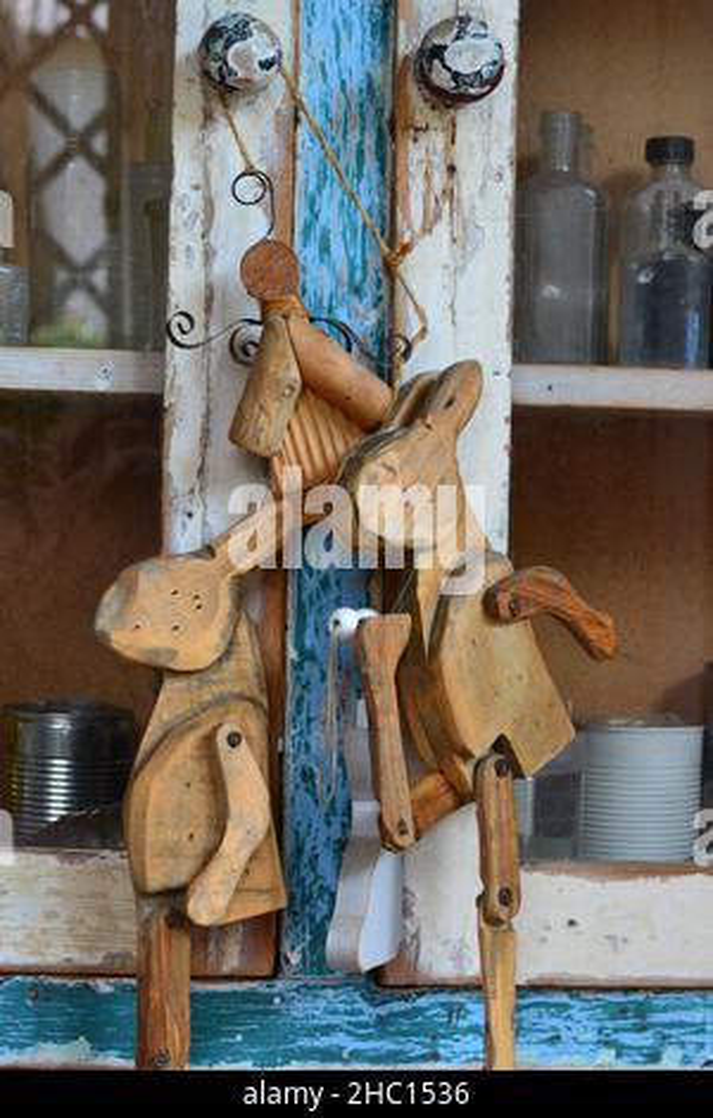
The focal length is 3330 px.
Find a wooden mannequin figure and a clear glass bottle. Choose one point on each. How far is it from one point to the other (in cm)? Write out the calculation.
Wooden mannequin figure: at (457, 667), depth ~ 179.0 cm
Clear glass bottle: at (562, 255), depth ~ 187.7 cm
Difference in the image plane ~ 23.7 cm
Depth difference = 187.7 - 179.0 = 8.7 cm
Distance = sqrt(difference in the image plane**2 + depth difference**2) = sqrt(23.7**2 + 8.7**2) = 25.2 cm
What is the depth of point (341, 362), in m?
1.790
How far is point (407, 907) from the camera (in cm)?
183.3
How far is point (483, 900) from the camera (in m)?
1.786
